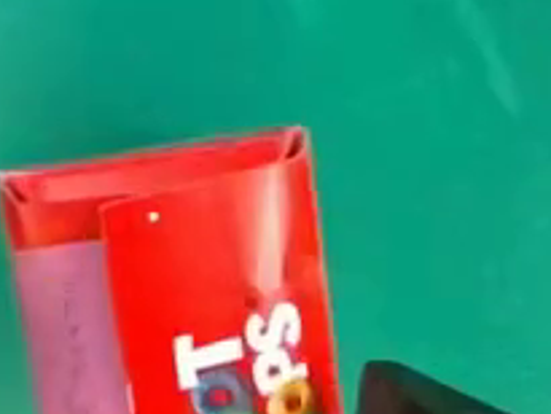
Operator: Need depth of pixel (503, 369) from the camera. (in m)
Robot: roughly 0.257 m
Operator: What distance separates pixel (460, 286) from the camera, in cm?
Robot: roughly 25.5 cm
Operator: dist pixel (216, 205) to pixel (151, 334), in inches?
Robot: roughly 0.7 in
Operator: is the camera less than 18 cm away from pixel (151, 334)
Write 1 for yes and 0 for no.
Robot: 1
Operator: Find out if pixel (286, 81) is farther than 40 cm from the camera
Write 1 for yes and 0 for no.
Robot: 0
